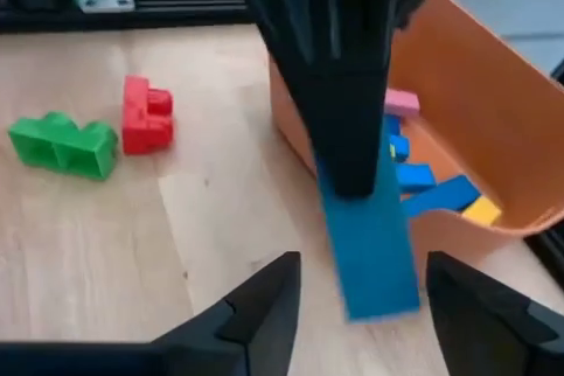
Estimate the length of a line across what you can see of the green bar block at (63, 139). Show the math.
Actual span ≈ 4.4 cm
Edge pixels: (57, 171), (68, 116)
Apparent span = √((68 − 57)² + (171 − 116)²) = 56 px
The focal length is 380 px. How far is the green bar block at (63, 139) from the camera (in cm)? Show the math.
Distance = focal length × actual span / apparent span = 380 × 4.4 / 56 = 29.9 cm
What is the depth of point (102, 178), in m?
0.295
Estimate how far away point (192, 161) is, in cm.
32.9
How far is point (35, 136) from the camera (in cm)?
27.2
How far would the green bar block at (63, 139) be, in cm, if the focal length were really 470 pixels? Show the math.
Distance = focal length × actual span / apparent span = 470 × 4.4 / 56 = 36.9 cm
